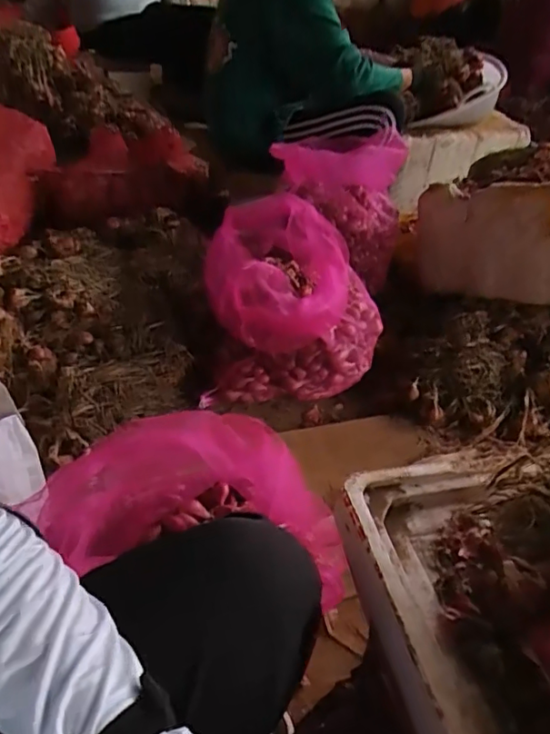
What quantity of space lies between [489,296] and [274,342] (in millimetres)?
665

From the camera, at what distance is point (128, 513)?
2.576ft

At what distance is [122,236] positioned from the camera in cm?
134.9

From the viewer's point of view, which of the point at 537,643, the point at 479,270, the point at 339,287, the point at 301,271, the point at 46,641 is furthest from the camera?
the point at 479,270

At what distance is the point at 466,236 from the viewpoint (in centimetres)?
131.7

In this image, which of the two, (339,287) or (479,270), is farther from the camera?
(479,270)

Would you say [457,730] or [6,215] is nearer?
[457,730]

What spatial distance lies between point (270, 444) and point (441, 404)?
533mm

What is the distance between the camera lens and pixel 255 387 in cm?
112.7

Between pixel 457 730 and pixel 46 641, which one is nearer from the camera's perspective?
pixel 46 641

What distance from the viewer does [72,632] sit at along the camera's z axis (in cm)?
28.6

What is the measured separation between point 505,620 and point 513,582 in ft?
0.097

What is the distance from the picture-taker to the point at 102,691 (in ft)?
0.875

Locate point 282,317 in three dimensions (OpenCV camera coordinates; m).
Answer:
(0.013, -0.091, 0.997)

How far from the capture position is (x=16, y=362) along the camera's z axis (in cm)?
101.6

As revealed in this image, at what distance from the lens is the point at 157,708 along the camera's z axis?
27.5 cm

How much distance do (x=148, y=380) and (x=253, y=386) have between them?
0.719 ft

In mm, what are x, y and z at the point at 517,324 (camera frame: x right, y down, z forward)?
(581, -101, 1300)

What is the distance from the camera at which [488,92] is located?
1.745 meters

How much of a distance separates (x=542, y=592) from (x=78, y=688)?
336mm

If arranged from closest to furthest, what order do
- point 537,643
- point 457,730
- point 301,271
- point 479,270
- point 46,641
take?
point 46,641
point 457,730
point 537,643
point 301,271
point 479,270

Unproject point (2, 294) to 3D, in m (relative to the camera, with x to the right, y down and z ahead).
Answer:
(-0.528, -0.140, 1.053)

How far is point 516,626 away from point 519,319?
1.028m
